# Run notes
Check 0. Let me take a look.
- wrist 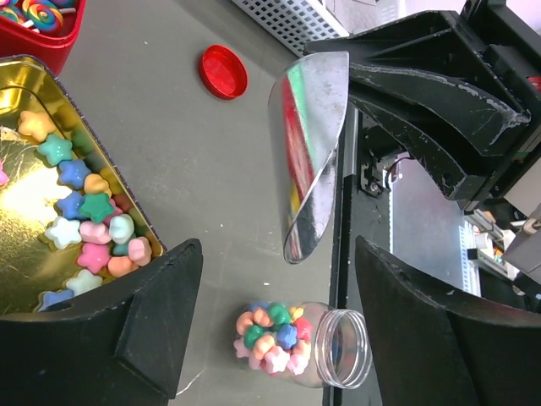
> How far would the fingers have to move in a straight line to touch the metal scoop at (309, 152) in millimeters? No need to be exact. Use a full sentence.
The straight-line distance between the gripper tips and the metal scoop at (309, 152) is 47 mm.
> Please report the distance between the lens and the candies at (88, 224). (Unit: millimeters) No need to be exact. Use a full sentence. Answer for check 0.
The candies at (88, 224) appear at a camera distance of 250 mm.
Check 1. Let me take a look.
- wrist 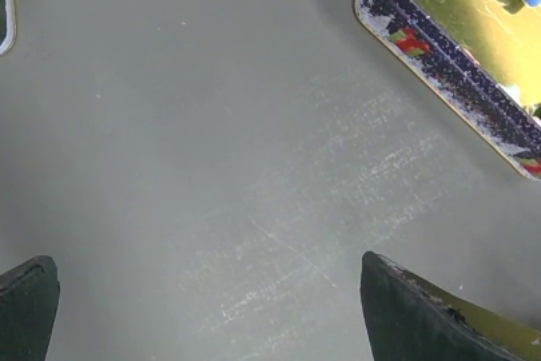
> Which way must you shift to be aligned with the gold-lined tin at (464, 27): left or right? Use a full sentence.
Aligning the TCP with the gold-lined tin at (464, 27) requires a shift to the right.
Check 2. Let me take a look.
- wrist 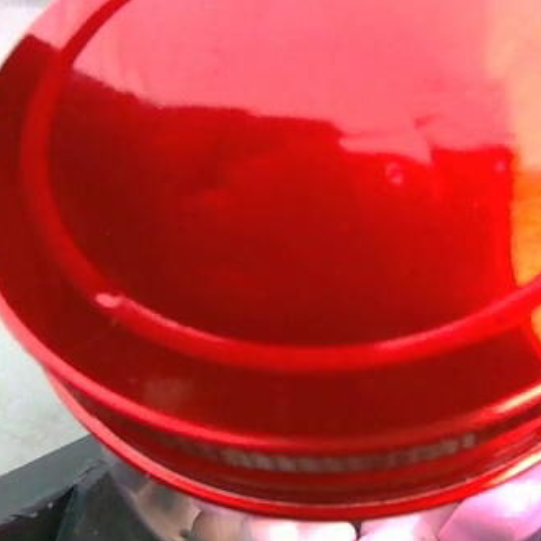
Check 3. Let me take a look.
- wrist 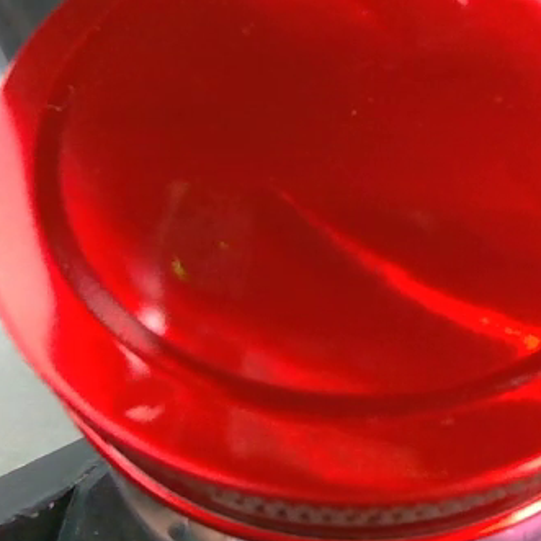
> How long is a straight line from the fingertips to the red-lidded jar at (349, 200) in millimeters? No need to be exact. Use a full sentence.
The red-lidded jar at (349, 200) lies roughly 98 mm from the fingertips.
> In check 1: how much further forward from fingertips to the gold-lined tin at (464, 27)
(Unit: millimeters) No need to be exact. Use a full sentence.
The gold-lined tin at (464, 27) lies ahead of the gripper tips, along the gripper axis, by 204 mm.
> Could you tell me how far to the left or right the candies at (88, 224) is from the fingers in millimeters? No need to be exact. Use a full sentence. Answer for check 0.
Taken left-right from the claw, the candies at (88, 224) are located 143 mm left.
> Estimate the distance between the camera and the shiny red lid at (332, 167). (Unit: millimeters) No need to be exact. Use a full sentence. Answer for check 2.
The depth of the shiny red lid at (332, 167) is 52 mm.
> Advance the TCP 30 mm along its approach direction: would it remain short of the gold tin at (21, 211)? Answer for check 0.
yes
